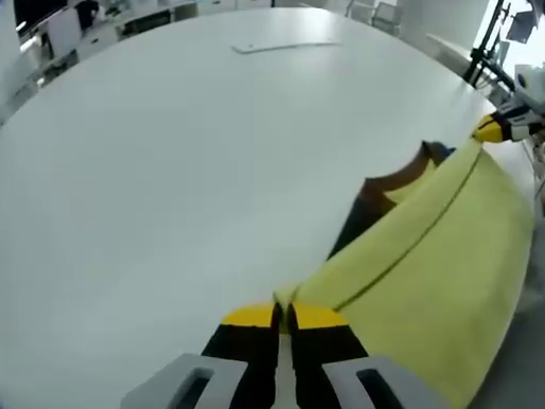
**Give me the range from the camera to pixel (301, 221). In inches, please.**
~6.6 inches

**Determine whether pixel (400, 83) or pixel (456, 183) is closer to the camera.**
pixel (456, 183)

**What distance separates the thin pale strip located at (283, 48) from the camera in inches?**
~14.9 inches

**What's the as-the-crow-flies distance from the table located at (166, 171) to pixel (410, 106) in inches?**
~13.9 inches

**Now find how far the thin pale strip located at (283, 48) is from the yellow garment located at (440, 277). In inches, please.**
~18.2 inches

